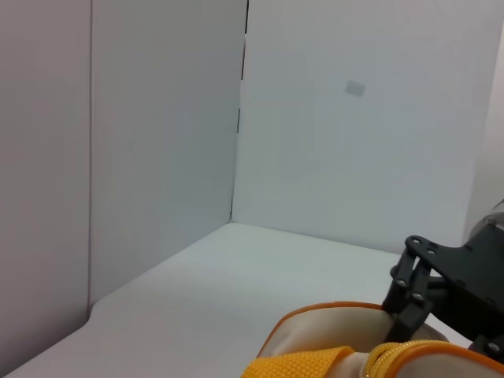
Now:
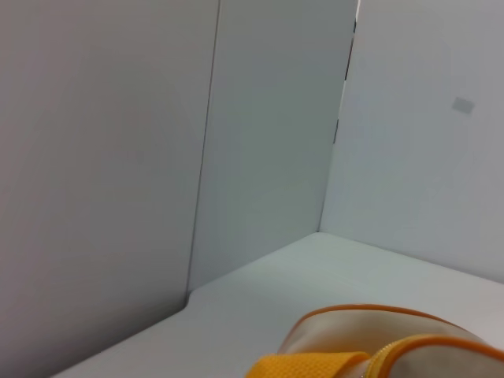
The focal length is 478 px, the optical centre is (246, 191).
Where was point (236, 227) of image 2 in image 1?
[140, 228]
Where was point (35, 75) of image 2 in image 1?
out of view
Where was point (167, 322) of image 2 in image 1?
[67, 340]
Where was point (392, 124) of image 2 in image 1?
[292, 110]
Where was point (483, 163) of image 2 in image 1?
[378, 142]
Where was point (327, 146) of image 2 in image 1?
[231, 136]
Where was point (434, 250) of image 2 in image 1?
[340, 229]
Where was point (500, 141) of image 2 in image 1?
[391, 120]
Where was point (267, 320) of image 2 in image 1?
[177, 322]
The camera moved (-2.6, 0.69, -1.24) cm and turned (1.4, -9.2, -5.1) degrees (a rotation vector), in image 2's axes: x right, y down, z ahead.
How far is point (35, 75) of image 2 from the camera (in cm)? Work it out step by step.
In image 1: out of view, so can't triangulate
Depth ≈ 33.7 cm
